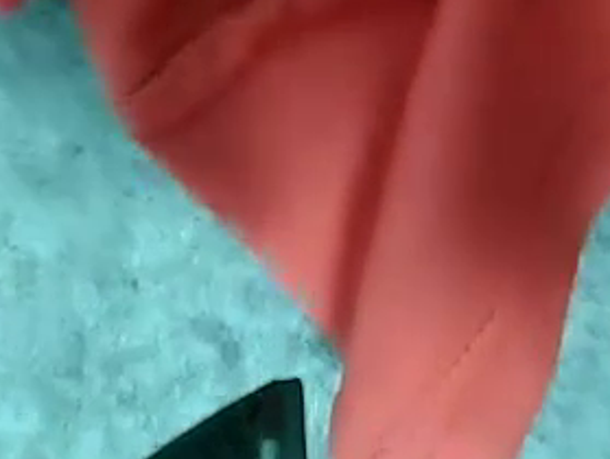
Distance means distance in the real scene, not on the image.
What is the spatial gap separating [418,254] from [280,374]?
0.037 meters

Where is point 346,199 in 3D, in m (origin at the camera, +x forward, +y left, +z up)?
(0.149, -0.006, 0.004)

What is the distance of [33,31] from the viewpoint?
15.0cm

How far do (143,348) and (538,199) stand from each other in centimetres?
7.0

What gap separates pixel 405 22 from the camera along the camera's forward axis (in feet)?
0.459

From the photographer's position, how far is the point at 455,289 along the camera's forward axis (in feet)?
0.470

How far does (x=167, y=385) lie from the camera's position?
16.8cm

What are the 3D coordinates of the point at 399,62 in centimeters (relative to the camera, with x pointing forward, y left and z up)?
(14.3, -1.4, 2.4)

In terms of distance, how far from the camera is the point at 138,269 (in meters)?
0.161

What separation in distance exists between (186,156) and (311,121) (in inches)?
0.80

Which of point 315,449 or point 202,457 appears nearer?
point 202,457

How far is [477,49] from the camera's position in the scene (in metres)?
0.135

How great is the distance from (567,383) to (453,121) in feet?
0.174

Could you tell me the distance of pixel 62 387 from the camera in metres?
0.171

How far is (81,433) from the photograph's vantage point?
0.173 metres

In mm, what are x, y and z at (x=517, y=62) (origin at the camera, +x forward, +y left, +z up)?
(136, -29, 23)

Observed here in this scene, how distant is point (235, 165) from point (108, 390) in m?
0.047

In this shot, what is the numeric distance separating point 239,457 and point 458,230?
0.154 ft

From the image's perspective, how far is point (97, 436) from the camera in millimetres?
173
